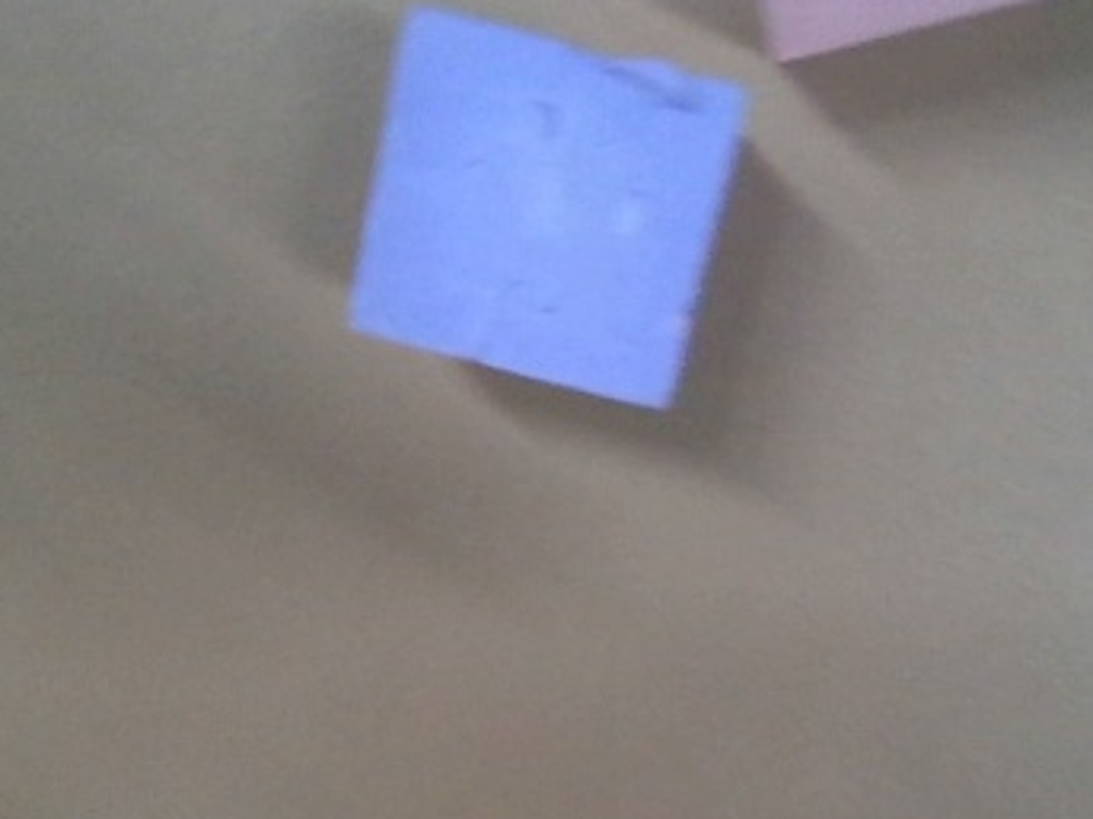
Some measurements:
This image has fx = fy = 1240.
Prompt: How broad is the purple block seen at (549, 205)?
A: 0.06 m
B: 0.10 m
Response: A: 0.06 m

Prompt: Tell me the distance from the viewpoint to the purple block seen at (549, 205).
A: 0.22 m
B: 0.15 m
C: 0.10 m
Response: A: 0.22 m

